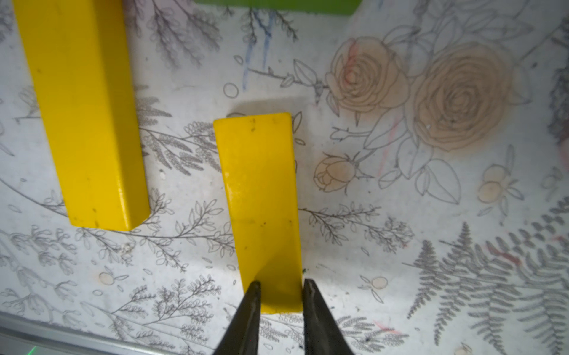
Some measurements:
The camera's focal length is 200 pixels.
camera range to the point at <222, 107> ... 88 millimetres
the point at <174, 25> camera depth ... 81 millimetres
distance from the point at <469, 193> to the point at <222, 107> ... 120 millimetres
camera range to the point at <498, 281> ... 106 millimetres
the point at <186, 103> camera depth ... 88 millimetres
